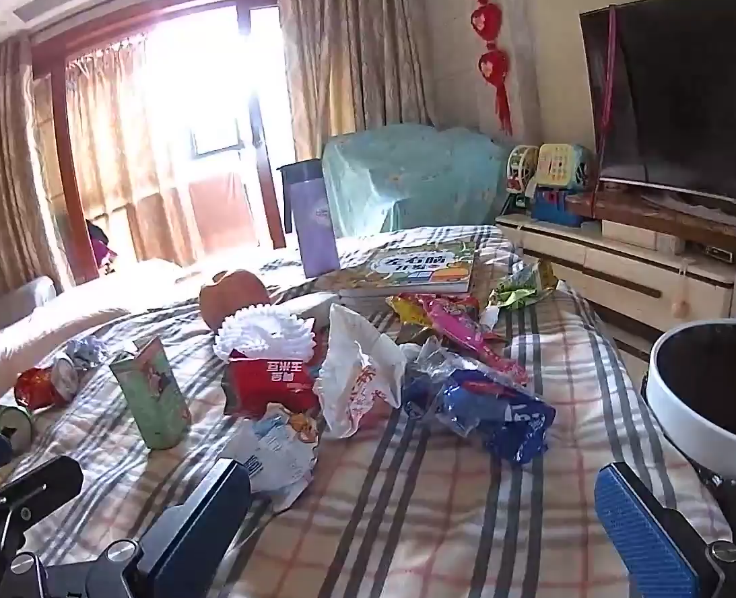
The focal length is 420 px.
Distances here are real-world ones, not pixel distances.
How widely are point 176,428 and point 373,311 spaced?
0.970 ft

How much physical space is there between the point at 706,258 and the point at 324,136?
2207 millimetres

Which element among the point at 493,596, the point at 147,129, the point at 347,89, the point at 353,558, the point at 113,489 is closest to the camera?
the point at 493,596

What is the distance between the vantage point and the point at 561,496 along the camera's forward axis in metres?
0.210

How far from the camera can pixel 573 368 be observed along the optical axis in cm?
34.1

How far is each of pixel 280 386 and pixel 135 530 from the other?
0.530ft

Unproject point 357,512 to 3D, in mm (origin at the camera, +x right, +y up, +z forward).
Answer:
(-9, -130, 231)

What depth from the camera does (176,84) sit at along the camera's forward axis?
3115mm

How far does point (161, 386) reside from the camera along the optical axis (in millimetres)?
313

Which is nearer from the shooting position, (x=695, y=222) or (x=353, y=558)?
(x=353, y=558)

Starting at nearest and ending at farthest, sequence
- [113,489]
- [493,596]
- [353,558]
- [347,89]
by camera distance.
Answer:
1. [493,596]
2. [353,558]
3. [113,489]
4. [347,89]

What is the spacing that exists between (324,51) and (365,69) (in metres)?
0.312

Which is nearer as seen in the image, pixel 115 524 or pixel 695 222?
pixel 115 524

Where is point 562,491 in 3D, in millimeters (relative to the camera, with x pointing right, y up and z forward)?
(118, -117, 214)

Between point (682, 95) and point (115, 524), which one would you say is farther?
point (682, 95)

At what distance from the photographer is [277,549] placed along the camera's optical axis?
0.673ft

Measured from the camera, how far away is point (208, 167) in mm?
3525

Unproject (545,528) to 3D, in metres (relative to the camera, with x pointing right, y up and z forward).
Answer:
(0.098, -0.128, 0.190)

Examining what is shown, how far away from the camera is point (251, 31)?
235.0 cm

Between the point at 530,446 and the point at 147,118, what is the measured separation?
4063mm

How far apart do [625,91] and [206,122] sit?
3.287 m

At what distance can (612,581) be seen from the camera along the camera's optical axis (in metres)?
0.141

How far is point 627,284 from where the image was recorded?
117.7cm
